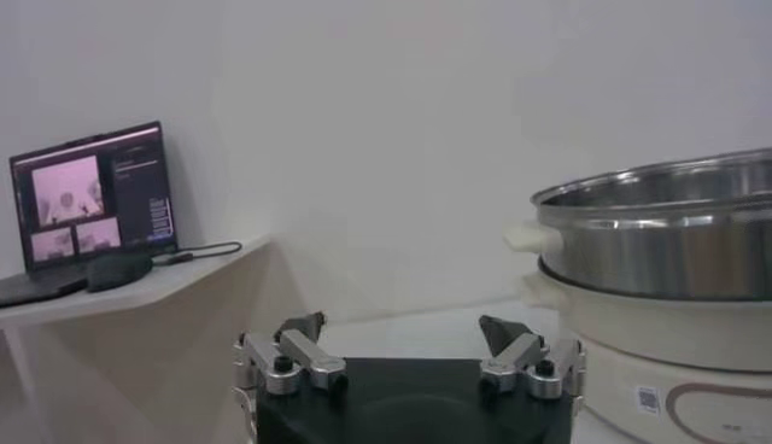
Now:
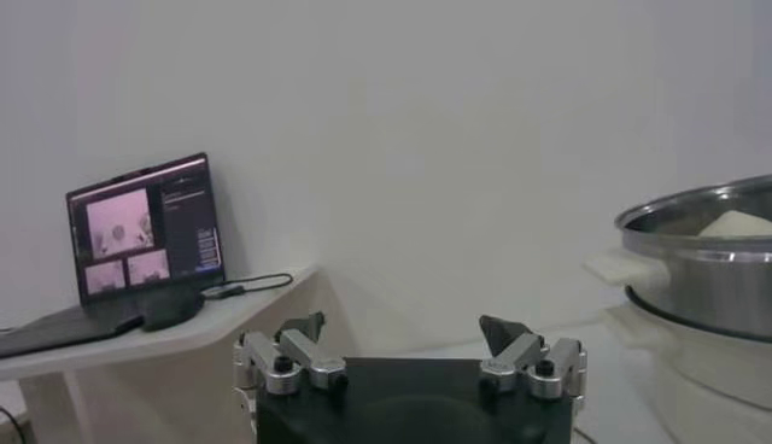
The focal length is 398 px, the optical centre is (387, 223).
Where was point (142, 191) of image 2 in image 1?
[92, 158]
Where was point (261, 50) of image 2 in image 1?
[217, 20]
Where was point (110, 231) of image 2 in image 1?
[58, 197]
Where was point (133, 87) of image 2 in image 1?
[82, 50]
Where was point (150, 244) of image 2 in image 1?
[100, 212]
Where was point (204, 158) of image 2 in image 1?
[158, 127]
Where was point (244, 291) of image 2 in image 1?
[193, 257]
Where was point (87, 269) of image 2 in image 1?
[33, 236]
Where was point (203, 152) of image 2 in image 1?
[157, 121]
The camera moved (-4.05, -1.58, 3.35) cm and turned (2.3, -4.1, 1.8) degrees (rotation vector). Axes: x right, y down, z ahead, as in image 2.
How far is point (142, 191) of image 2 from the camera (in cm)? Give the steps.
In image 1: (92, 158)
Lens distortion: small
Without the rotation = (92, 158) rotated by (-2.3, 4.1, -1.8) degrees = (134, 185)
Shift in x = 134 - 142 = -8 px, too small to triangulate
Estimated depth ~ 82.2 cm
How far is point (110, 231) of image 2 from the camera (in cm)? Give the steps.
In image 1: (58, 197)
Lens distortion: small
Without the rotation = (58, 197) rotated by (-2.3, 4.1, -1.8) degrees = (103, 223)
Shift in y = 223 - 231 = -8 px, too small to triangulate
Estimated depth ~ 84.5 cm
